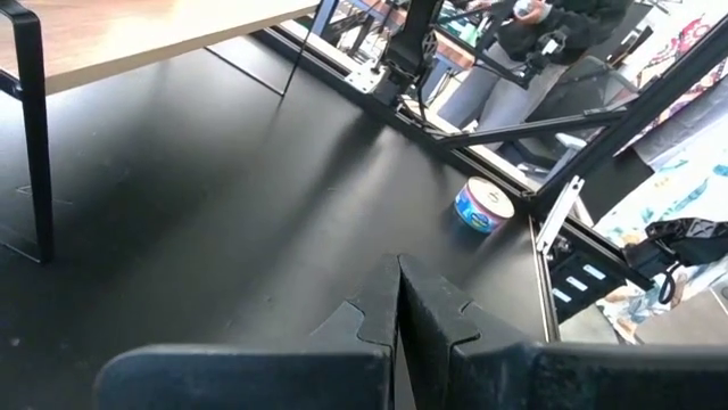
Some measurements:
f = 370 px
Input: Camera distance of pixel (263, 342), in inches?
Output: 11.4 inches, roughly.
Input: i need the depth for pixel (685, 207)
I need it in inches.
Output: The camera is 89.3 inches from pixel (685, 207).
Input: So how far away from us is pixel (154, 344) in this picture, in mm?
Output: 253 millimeters or so.
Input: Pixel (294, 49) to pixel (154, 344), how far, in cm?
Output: I get 57.3 centimeters.
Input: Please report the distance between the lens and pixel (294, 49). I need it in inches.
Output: Roughly 26.6 inches from the viewpoint.
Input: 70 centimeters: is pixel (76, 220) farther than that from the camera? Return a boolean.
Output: false
